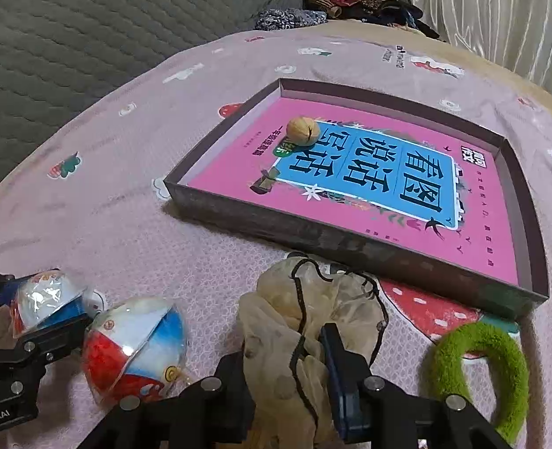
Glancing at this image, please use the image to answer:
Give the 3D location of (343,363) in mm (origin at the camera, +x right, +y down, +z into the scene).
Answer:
(21, 44, 76)

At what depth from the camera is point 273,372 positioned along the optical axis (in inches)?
2.97

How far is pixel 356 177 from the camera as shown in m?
0.225

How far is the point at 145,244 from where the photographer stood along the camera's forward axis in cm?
19.8

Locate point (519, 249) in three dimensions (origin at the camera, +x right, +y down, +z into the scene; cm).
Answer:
(20.2, 1.2, 15.8)

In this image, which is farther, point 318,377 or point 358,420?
point 318,377

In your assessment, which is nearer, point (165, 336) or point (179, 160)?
point (165, 336)

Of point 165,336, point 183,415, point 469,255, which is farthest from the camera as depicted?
point 469,255

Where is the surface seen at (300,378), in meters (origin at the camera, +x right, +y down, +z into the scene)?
(0.007, 0.047, 0.074)

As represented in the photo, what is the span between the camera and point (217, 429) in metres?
0.055

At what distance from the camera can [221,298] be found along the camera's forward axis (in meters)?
0.164

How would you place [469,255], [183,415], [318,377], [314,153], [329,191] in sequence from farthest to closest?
[314,153] > [329,191] > [469,255] > [318,377] > [183,415]

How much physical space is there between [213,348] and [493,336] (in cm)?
16.6

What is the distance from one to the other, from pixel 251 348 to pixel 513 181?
0.297 metres

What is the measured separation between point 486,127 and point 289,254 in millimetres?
348

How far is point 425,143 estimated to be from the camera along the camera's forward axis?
0.262m

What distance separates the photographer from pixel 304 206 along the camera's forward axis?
20.9 centimetres

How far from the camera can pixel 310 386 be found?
0.074m

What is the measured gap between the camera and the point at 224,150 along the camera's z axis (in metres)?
0.267

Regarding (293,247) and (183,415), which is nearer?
(183,415)

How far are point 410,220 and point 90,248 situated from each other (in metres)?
0.267

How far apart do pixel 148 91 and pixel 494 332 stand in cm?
58.1

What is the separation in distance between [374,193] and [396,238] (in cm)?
4.7
